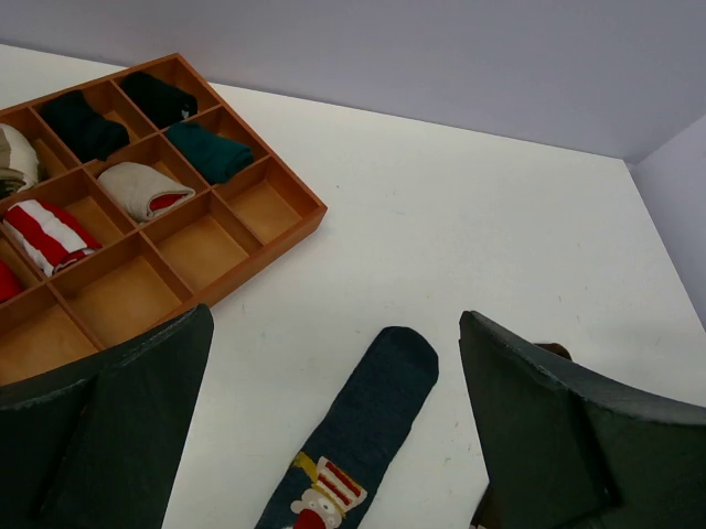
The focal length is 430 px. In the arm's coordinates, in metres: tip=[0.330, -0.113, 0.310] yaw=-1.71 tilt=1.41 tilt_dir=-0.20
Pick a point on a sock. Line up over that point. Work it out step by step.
Sock: at (327, 489)
Spot straight below the gripper: (230, 437)
Offset right in the image ≈ 0.091 m
Offset up in the image ≈ -0.041 m
Image right, in the arm's axes = (cos(yaw), sin(yaw)) = (cos(-1.71), sin(-1.71)) = (-0.139, -0.990)
Image up, in the arm's axes = (-sin(yaw), cos(yaw)) = (0.990, -0.139)
Move = offset right × image right + offset up × image up = 0.091 × (-0.139, -0.990) + (-0.041) × (0.990, -0.139) = (-0.053, -0.084) m
Target = tip + move = (0.330, -0.113) + (-0.053, -0.084) = (0.277, -0.197) m
Length of the move = √((-0.053)² + (-0.084)²) = 0.099 m
Already lined up (within 0.02 m)? 0.099 ≥ 0.02, so no
